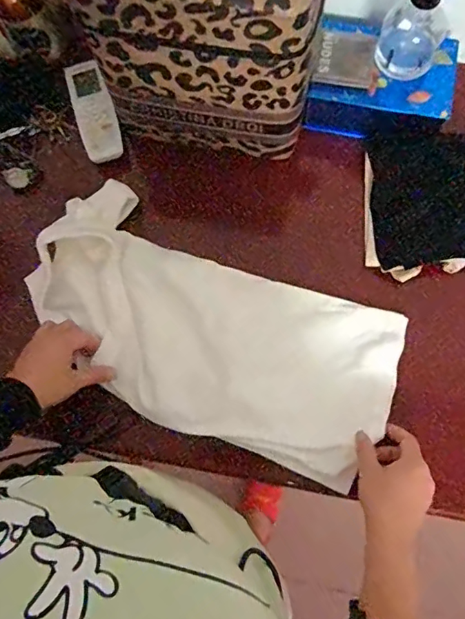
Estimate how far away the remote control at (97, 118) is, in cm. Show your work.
Edge pixels: (80, 62), (108, 161)
Physical size across the view ≈ 13.8 cm
Size in the image = √((108 − 80)² + (161 − 62)²) = 103 px
Focal length ≈ 490 px
Depth = focal length × physical size / size in the image = 490 × 13.8 / 103 = 65.7 cm
